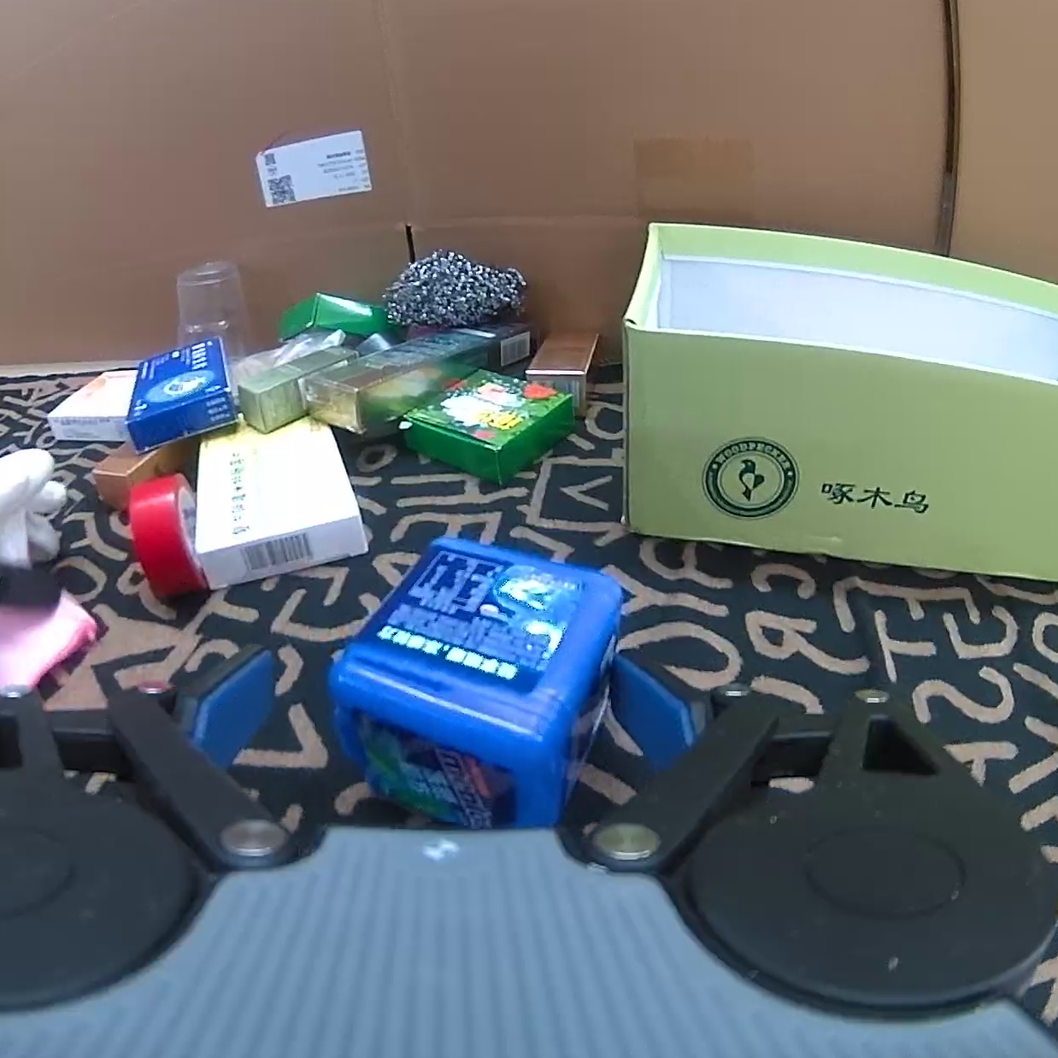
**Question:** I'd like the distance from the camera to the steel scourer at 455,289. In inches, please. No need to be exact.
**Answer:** 13 in.

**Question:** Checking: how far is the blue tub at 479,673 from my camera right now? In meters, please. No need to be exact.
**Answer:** 0.11 m.

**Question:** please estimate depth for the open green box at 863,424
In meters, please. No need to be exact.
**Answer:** 0.17 m.

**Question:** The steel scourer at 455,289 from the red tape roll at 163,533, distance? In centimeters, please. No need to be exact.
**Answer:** 21 cm.

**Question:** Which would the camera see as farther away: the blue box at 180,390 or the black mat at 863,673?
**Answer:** The blue box.

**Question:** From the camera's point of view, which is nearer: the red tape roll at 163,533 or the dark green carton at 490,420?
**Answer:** The red tape roll.

